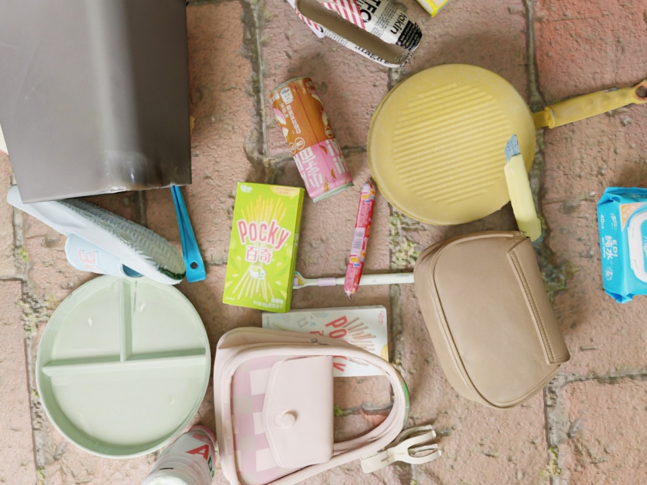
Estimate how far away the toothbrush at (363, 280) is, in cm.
78.2
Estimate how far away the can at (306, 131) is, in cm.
76.2
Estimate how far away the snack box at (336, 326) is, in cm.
78.4
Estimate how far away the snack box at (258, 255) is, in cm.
77.4
